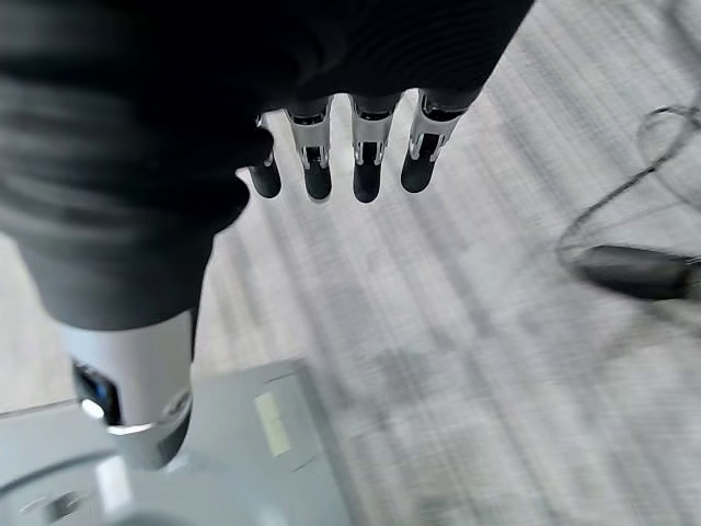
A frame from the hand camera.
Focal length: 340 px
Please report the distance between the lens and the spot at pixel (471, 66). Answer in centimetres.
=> 8.3 cm.
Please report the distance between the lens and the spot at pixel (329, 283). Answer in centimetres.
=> 60.6 cm.
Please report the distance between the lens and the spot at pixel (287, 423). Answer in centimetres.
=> 57.9 cm.
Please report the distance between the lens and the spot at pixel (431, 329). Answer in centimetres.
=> 52.5 cm.
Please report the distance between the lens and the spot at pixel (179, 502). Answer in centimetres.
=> 38.5 cm.
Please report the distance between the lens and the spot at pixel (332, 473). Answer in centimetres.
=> 55.0 cm.
